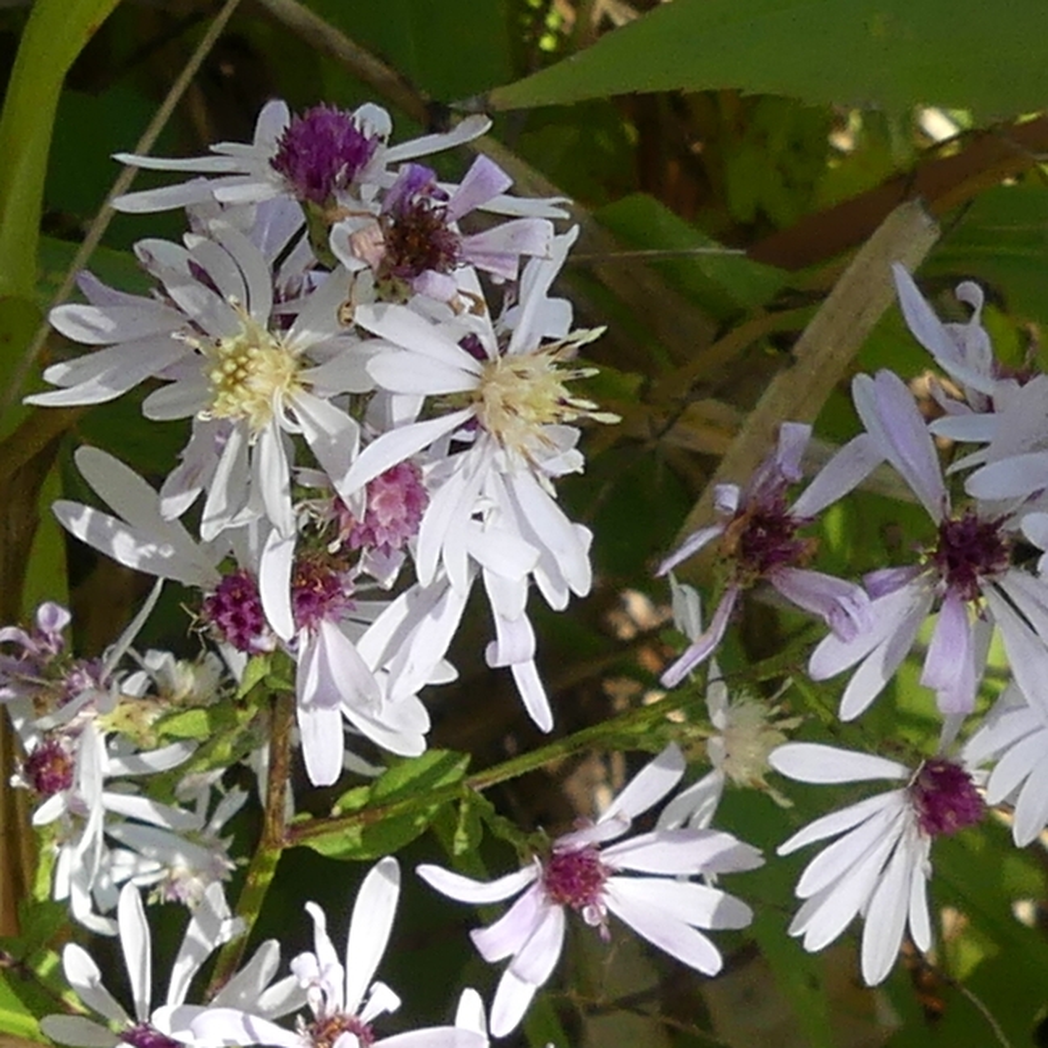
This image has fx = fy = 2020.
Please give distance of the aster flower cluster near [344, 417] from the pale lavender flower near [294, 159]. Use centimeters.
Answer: 1.1 cm
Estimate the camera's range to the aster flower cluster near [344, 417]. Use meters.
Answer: 0.086 m
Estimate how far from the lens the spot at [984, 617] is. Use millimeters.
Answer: 98 mm
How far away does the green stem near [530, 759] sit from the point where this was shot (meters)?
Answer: 0.100 m
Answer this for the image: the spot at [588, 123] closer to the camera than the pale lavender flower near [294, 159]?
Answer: no
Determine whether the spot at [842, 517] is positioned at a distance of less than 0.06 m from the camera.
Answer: no
